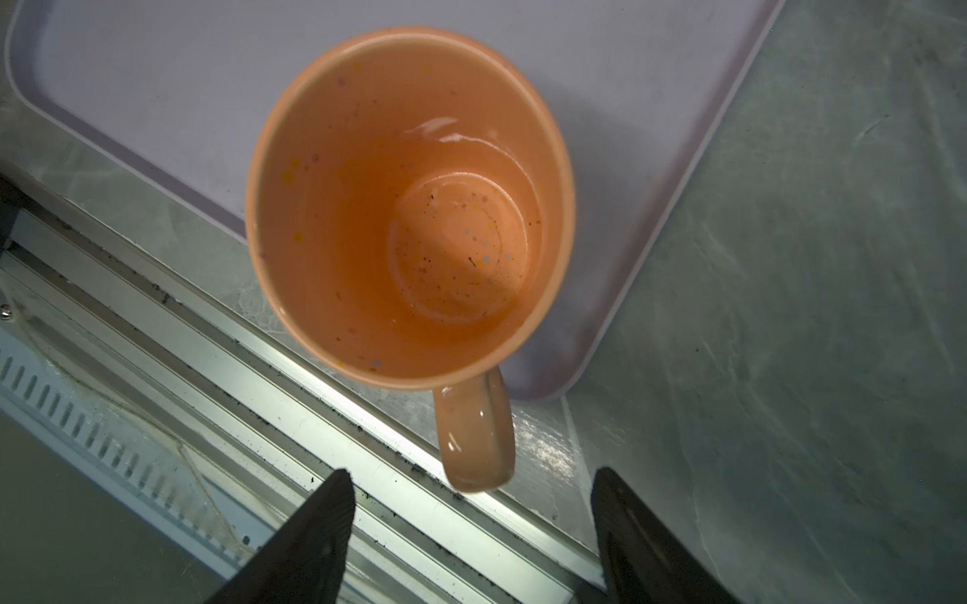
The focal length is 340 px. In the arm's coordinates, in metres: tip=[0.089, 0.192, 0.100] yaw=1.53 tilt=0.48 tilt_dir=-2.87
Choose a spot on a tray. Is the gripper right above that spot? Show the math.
Tray: pixel (162, 80)
Where the gripper would land: (471, 476)
Error right in the picture ≈ -0.199 m
Error up in the picture ≈ 0.168 m
Picture right, in the arm's axes = (cos(yaw), sin(yaw)) = (cos(1.53), sin(1.53)) = (0.041, 0.999)
Picture up, in the arm's axes = (-sin(yaw), cos(yaw)) = (-0.999, 0.041)
Move = error right * picture right + error up * picture up = -0.199 * (0.041, 0.999) + 0.168 * (-0.999, 0.041) = (-0.176, -0.192) m
Target = tip + move = (0.089, 0.192) + (-0.176, -0.192) = (-0.087, 0.000) m
Distance to move = sqrt((-0.176)^2 + (-0.192)^2) = 0.260 m
Lined up (within 0.02 m)? 0.260 >= 0.02, so no
